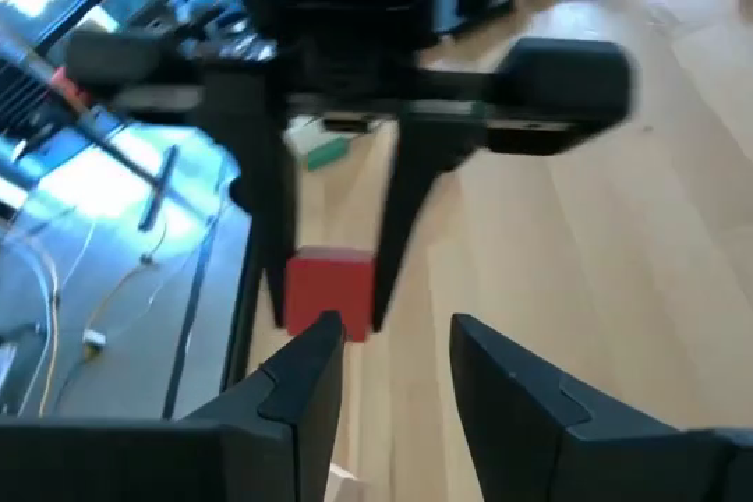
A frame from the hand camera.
Q1. In this picture, the red block at column 329, row 272 is left of the gripper or right? Reply in plain English.
A1. left

Q2. Quick check: fingertips to the red block at column 329, row 272, along the approach axis, how far (mm)? Reply in plain English.
A2. Approx. 52 mm.

